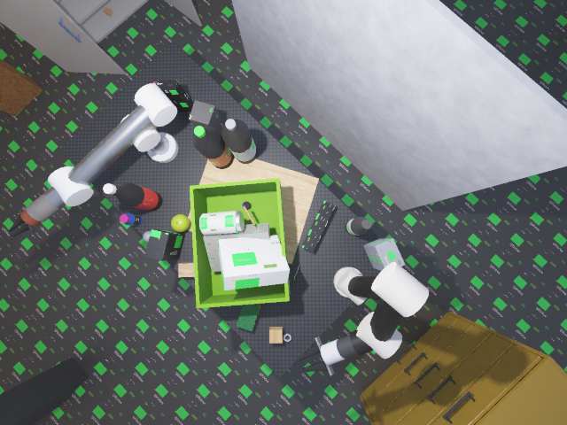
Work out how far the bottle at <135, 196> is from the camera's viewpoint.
About 104.4 centimetres

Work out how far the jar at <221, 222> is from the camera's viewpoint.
About 104.6 centimetres

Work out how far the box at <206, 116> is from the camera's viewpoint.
About 107.3 centimetres

